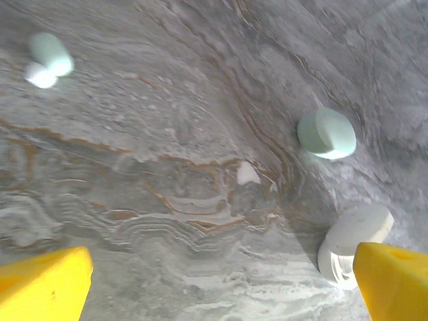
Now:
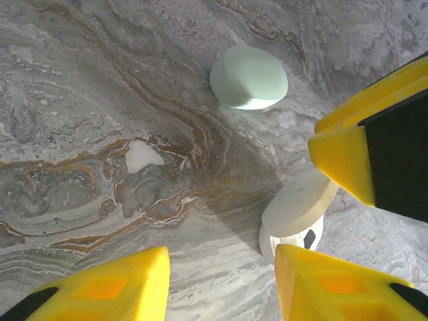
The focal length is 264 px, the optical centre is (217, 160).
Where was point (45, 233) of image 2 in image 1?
[184, 211]
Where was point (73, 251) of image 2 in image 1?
[198, 230]
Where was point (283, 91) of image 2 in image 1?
[353, 148]
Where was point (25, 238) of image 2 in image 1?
[173, 211]
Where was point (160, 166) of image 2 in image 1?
[257, 184]
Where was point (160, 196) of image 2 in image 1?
[255, 207]
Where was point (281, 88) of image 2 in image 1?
[351, 145]
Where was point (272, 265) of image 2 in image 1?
[325, 288]
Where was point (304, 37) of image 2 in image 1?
[366, 109]
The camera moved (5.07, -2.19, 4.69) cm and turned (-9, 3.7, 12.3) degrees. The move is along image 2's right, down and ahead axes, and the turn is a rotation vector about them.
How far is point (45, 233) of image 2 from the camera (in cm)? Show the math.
Same point in image 1: (184, 211)
Lens distortion: small
With the camera's turn undone = (184, 211) rotated by (9, -3.7, -12.3) degrees = (175, 177)
Shift in x = 175 - 45 = 130 px
Pixels from centre = 175 - 217 = -42 px
Depth = (focal length * move right - pixels from centre * move ahead) / shift = (264 * 5.07 - (-42) * 4.69) / 130 = (1338.48 - (-196.98)) / 130 = 1535.46 / 130 = 11.8 cm
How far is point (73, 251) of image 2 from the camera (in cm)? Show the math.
Same point in image 1: (198, 230)
Lens distortion: small
With the camera's turn undone = (198, 230) rotated by (9, -3.7, -12.3) degrees = (192, 192)
Shift in x = 192 - 73 = 119 px
Pixels from centre = 192 - 217 = -25 px
Depth = (focal length * move right - pixels from centre * move ahead) / shift = (264 * 5.07 - (-25) * 4.69) / 119 = (1338.48 - (-117.25)) / 119 = 1455.73 / 119 = 12.2 cm
